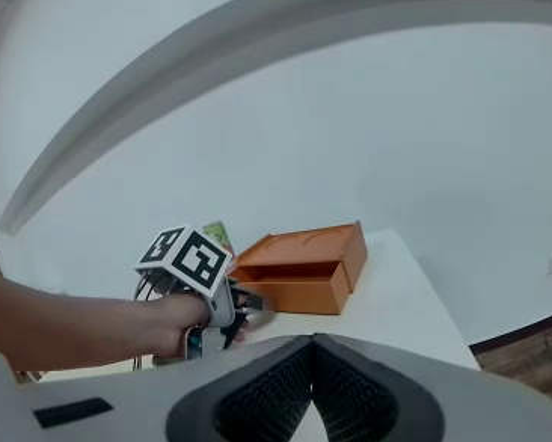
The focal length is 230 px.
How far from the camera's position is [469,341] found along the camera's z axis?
670mm

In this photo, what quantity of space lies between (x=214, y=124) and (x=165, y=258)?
2.077 ft

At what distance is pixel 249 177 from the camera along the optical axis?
75.3 cm

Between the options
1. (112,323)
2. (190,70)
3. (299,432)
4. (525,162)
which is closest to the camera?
(299,432)

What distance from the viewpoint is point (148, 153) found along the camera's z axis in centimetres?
85.5

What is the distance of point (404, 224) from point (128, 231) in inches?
45.18

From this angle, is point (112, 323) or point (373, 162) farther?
point (373, 162)

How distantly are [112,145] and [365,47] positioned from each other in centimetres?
106.3

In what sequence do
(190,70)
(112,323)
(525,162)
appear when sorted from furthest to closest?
(190,70) → (525,162) → (112,323)

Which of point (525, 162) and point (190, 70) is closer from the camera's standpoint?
point (525, 162)

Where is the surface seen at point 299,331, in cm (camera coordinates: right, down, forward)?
(3.1, 16.4, 31.8)

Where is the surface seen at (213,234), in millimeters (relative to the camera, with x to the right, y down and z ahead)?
(-166, 35, 604)

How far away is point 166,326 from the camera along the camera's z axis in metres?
0.23

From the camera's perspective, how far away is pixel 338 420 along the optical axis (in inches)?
3.00

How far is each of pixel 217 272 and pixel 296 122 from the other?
21.75 inches

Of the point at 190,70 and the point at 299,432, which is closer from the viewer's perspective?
the point at 299,432

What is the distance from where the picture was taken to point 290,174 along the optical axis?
710 mm

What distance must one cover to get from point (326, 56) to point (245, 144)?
0.37 meters

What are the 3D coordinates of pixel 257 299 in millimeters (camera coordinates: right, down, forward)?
(-28, 110, 313)

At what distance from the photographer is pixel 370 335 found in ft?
0.84

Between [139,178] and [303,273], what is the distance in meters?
0.84

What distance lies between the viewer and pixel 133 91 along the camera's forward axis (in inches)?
30.83

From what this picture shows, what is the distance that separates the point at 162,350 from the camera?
0.23m
